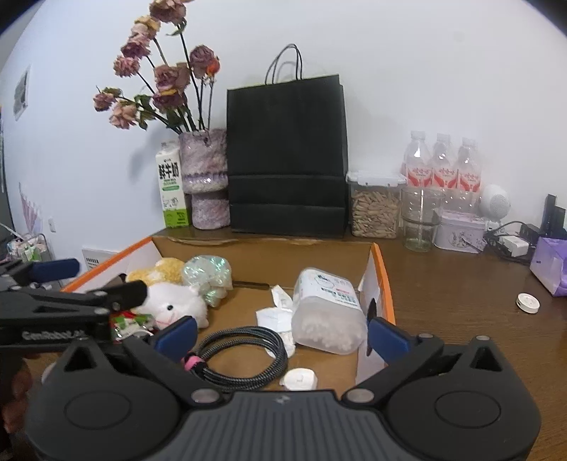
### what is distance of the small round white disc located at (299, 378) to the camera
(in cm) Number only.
19.8

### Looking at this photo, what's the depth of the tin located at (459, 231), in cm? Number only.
42.4

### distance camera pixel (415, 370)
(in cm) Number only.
6.5

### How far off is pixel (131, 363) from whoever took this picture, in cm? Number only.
7.3

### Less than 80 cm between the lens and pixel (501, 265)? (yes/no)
Yes.

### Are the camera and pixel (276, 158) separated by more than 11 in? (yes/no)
Yes.

